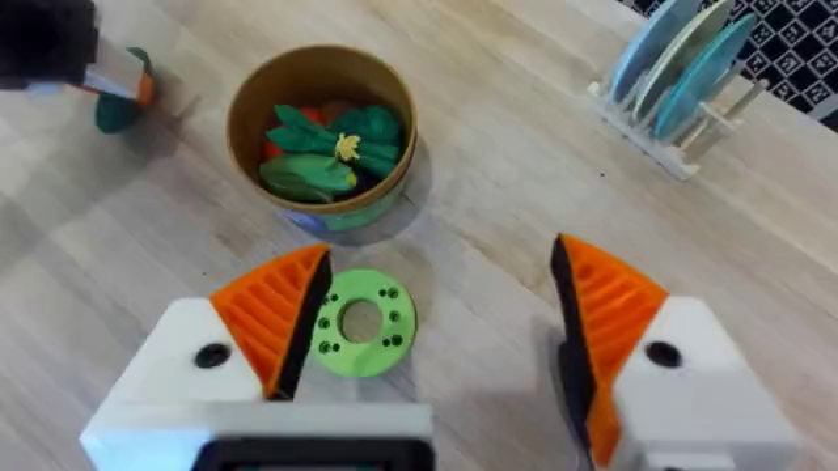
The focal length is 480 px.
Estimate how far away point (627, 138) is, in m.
0.462
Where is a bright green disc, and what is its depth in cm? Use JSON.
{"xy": [356, 360], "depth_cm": 37.9}
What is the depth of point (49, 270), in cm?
42.0
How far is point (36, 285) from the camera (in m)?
0.415
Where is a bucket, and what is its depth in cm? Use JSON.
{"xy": [312, 76], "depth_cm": 39.9}
